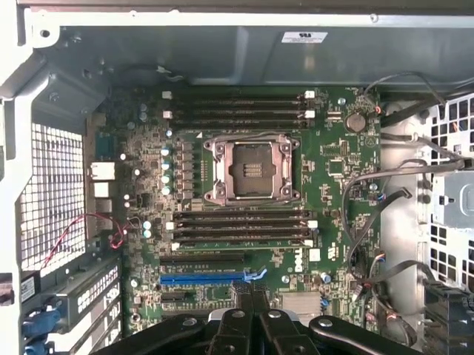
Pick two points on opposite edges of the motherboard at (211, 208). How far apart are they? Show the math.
Real span: about 24.7 cm
Endpoints: (114, 212), (340, 204)
Span in pixels = sqrt((340 - 114)^2 + (212 - 204)^2) = 226 px
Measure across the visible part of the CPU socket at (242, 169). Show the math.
Real span: about 8.3 cm
Endpoints: (213, 170), (291, 169)
Span in pixels = sqrt((291 - 213)^2 + (170 - 169)^2) = 78 px
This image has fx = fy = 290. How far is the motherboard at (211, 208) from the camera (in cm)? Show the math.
Depth = focal length * real span / span in pixels = 290 * 24.7 / 226 = 31.7 cm
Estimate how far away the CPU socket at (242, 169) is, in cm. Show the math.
Depth = focal length * real span / span in pixels = 290 * 8.3 / 78 = 30.9 cm
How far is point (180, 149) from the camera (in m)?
0.31
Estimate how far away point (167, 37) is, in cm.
20.8
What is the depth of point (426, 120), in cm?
34.0
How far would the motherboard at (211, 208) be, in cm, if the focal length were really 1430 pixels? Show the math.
Depth = focal length * real span / span in pixels = 1430 * 24.7 / 226 = 156.3 cm
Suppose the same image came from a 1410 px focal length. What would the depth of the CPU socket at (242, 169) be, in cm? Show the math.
Depth = focal length * real span / span in pixels = 1410 * 8.3 / 78 = 150.0 cm
